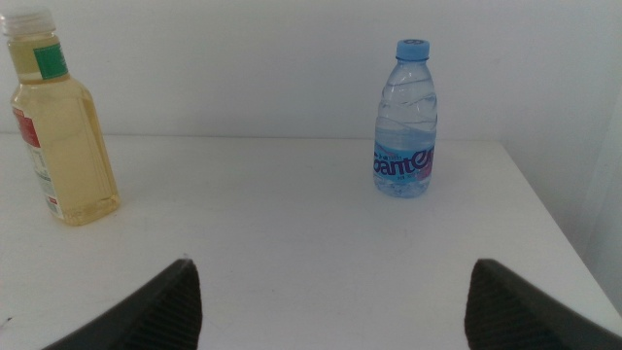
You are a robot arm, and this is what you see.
Prompt: distance left right from fingers to the bottle at (52, 105)? A rough figure will do. Write numbers in words.
Response: Left: twenty-four centimetres.

Prompt: After going 39 centimetres forward, am I still short of the bottle at (52, 105)?
Response: No.

